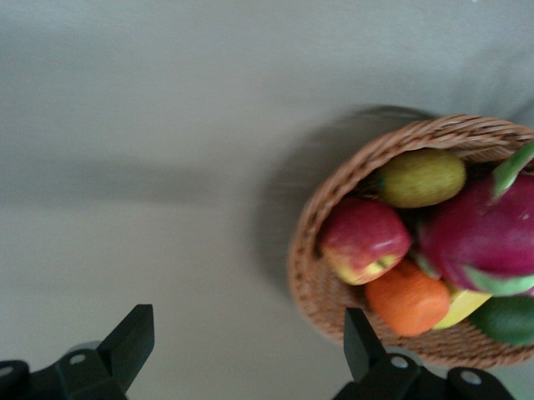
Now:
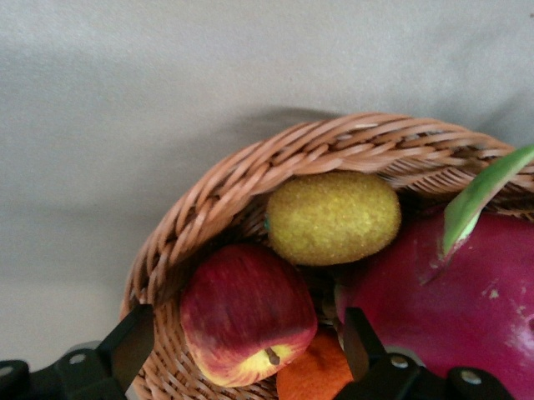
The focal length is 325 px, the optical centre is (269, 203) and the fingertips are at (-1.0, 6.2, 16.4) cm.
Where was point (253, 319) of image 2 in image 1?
[378, 238]
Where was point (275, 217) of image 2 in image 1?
[390, 177]
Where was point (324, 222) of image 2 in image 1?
[424, 180]
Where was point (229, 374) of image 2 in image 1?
[360, 272]
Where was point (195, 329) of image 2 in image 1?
[343, 245]
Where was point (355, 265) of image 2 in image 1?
[433, 208]
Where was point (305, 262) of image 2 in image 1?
[407, 205]
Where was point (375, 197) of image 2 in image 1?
[452, 164]
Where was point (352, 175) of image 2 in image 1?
[436, 151]
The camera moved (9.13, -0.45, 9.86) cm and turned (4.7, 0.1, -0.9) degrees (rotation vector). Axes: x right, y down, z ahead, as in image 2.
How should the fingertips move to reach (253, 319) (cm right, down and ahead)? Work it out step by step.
Same point in image 1: (378, 238)
Lens distortion: small
Without the rotation = (378, 238) rotated by (-4.7, -0.1, 0.9) degrees = (378, 267)
Shift in x = 378 - 253 = 125 px
Pixels from centre = 378 - 269 = 109 px
Depth = (focal length * move right - pixels from centre * move ahead) / shift = (325 * 9.13 - 109 * 9.86) / 125 = (2967.25 - 1074.74) / 125 = 1892.51 / 125 = 15.1 cm
Right of the camera = (x - centre x) * depth / focal length = (253 - 269) * 15.1 / 325 = -0.7 cm
Down from the camera = (y - centre y) * depth / focal length = (319 - 203) * 15.1 / 325 = 5.4 cm
Offset = (right, down, depth) - fingertips = (-0.7, 5.4, 15.1) - (-1.0, 6.2, 16.4) = (0.3, -0.8, -1.3) cm
If I closed now, would that point be between the fingertips? yes
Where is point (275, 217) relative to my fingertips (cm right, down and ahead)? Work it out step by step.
Same point in image 1: (390, 177)
Lens distortion: small
Without the rotation = (390, 177) rotated by (-4.7, -0.1, 0.9) degrees = (389, 206)
Shift in x = 389 - 275 = 114 px
Pixels from centre = 389 - 269 = 120 px
Depth = (focal length * move right - pixels from centre * move ahead) / shift = (325 * 9.13 - 120 * 9.86) / 114 = (2967.25 - 1183.2) / 114 = 1784.05 / 114 = 15.6 cm
Right of the camera = (x - centre x) * depth / focal length = (275 - 269) * 15.6 / 325 = 0.3 cm
Down from the camera = (y - centre y) * depth / focal length = (217 - 203) * 15.6 / 325 = 0.7 cm
Offset = (right, down, depth) - fingertips = (0.3, 0.7, 15.6) - (-1.0, 6.2, 16.4) = (1.3, -5.5, -0.8) cm
If I closed now, would that point be between the fingertips? no
